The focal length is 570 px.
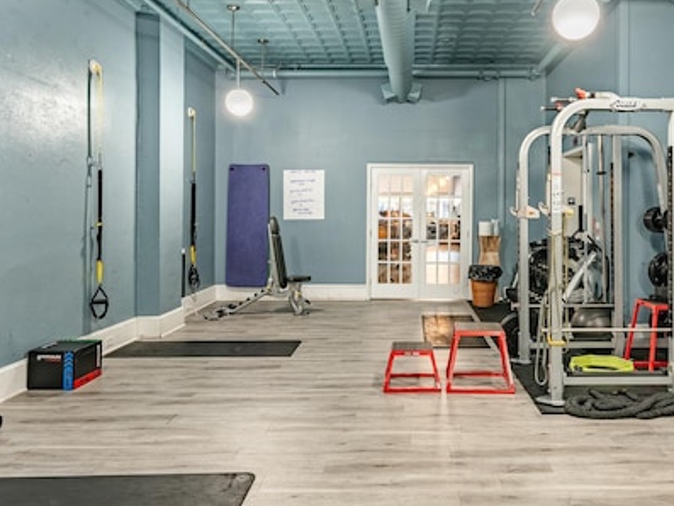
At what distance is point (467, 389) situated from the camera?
159 inches

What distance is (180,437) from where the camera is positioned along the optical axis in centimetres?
348

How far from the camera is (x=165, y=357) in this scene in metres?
5.46

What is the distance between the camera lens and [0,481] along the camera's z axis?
301 centimetres

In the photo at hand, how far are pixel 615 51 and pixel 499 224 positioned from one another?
11.3 feet

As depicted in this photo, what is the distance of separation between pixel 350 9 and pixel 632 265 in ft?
13.2

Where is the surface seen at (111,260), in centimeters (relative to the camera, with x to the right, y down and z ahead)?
(-208, 6, 572)

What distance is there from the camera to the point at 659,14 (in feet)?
16.7

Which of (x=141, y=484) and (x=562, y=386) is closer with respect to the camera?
(x=141, y=484)

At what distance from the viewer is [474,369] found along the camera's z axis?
15.3ft

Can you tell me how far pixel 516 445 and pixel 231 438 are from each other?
1.60 m

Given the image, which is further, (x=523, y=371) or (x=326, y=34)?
(x=326, y=34)

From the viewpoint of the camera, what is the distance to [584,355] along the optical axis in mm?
4658

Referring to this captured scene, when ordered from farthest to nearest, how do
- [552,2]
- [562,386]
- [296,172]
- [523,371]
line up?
[296,172] → [552,2] → [523,371] → [562,386]

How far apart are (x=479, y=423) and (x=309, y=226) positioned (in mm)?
5709

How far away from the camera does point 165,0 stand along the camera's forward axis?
6.08 m

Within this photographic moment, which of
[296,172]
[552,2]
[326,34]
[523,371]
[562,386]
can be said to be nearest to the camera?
[562,386]

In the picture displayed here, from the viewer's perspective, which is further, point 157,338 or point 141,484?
point 157,338

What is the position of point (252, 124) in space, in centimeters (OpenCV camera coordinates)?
(-126, -195, 883)

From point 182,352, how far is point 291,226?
356cm

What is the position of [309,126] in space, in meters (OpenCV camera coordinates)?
(-0.39, -1.93, 8.74)

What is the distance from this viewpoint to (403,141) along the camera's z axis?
8577 mm

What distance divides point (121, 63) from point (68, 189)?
1.52 meters
